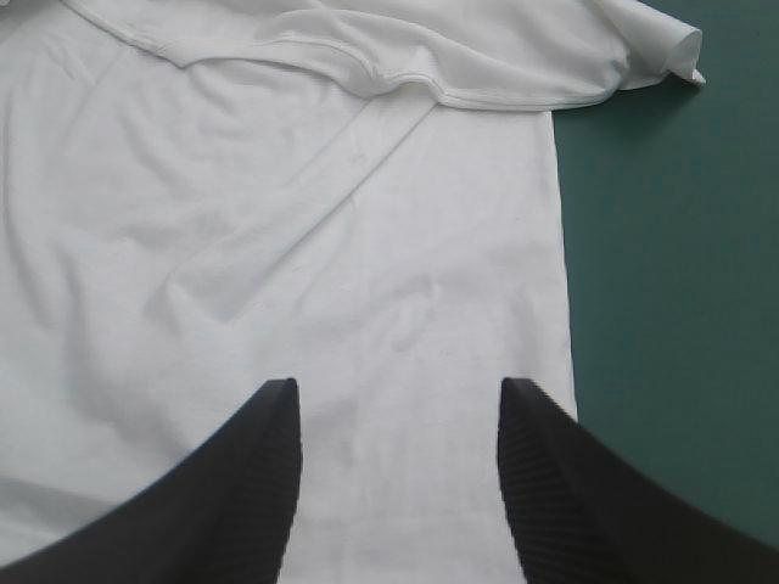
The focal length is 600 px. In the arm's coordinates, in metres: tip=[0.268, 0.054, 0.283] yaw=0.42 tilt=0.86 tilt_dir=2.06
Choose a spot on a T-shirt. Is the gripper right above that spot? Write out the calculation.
T-shirt: at (301, 189)
Spot straight below the gripper: (422, 524)
Offset right in the picture ≈ -0.076 m
Offset up in the picture ≈ 0.204 m
Picture right, in the arm's axes = (cos(yaw), sin(yaw)) = (cos(0.42), sin(0.42)) = (0.913, 0.408)
Picture up, in the arm's axes = (-sin(yaw), cos(yaw)) = (-0.408, 0.913)
Move = offset right × picture right + offset up × picture up = -0.076 × (0.913, 0.408) + 0.204 × (-0.408, 0.913) = (-0.153, 0.155) m
Target = tip + move = (0.268, 0.054) + (-0.153, 0.155) = (0.115, 0.209) m
Distance to move = √((-0.153)² + 0.155²) = 0.218 m
Lined up (within 0.02 m)? 0.218 ≥ 0.02, so no
